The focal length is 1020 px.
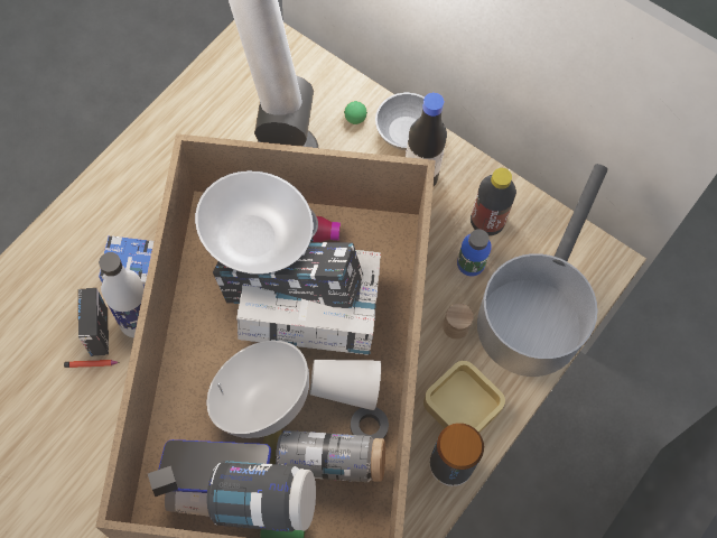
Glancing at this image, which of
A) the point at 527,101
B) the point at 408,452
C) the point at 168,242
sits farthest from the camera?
the point at 527,101

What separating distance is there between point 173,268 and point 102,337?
15.4 cm

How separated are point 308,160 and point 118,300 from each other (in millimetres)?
362

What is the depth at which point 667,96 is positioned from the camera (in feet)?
4.951

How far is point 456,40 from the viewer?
1.734 meters

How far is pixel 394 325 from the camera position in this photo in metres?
1.627

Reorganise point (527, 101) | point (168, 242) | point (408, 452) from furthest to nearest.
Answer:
point (527, 101), point (168, 242), point (408, 452)

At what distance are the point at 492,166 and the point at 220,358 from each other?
1.857 ft

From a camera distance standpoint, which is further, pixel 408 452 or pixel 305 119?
pixel 305 119

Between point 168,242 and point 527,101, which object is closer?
point 168,242

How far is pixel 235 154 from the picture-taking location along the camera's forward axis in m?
1.582

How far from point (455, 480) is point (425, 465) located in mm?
69

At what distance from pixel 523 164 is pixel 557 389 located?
2.100 ft

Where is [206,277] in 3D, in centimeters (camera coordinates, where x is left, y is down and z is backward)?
(24.7, 1.4, -165.1)

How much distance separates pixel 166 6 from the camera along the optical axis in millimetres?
2707

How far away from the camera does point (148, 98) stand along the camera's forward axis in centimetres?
259.1

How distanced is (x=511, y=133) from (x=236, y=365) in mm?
668

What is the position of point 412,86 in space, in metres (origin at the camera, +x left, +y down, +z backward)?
(-0.102, -0.344, -1.937)

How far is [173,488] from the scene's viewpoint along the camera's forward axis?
1417 millimetres

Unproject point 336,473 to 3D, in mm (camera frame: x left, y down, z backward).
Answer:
(31, 291, -1455)

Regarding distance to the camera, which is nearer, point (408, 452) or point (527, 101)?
point (408, 452)

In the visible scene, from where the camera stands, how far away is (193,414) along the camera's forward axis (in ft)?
5.116

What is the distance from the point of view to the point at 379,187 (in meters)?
1.634
